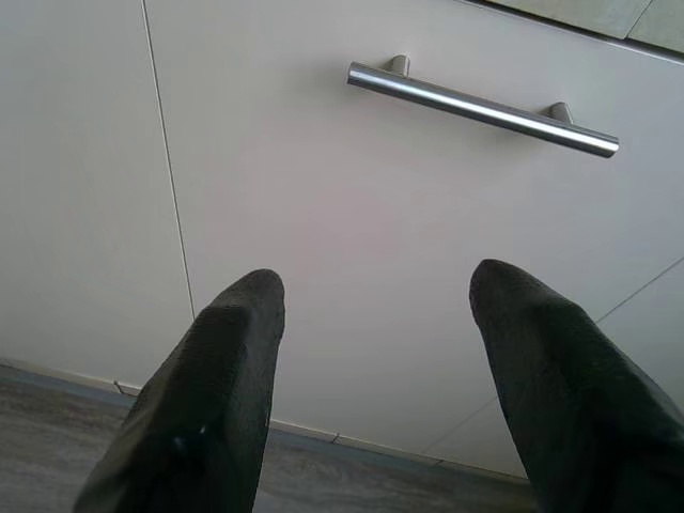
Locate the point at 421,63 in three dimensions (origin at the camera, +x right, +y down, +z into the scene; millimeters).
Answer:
(43, -103, 236)

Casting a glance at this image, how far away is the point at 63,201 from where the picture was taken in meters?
0.379

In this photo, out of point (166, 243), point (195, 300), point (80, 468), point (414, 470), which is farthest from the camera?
point (414, 470)

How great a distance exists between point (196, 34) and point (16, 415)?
768 millimetres

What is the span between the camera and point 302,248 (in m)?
0.376

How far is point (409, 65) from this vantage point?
0.783ft

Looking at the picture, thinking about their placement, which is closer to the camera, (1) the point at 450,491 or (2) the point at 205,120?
(2) the point at 205,120

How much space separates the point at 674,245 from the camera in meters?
0.310

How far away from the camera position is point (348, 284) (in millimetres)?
406

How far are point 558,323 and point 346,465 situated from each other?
80.2cm

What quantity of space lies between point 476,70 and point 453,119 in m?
0.031

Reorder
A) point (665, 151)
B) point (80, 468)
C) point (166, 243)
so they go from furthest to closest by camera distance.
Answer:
point (80, 468)
point (166, 243)
point (665, 151)

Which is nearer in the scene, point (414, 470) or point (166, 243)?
point (166, 243)

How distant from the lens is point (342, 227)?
0.348 meters

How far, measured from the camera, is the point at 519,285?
0.275 feet

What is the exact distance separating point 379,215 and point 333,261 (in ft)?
0.241

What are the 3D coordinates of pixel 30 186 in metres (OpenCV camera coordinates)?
(-0.267, -0.056, 0.369)

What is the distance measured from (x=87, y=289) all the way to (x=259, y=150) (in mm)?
318

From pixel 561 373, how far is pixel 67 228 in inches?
17.88

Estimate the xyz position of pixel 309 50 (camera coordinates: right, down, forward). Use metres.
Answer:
(-0.018, -0.113, 0.242)

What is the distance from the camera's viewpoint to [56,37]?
26.1 cm

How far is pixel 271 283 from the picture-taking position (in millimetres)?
90

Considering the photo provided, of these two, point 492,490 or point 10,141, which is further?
point 492,490
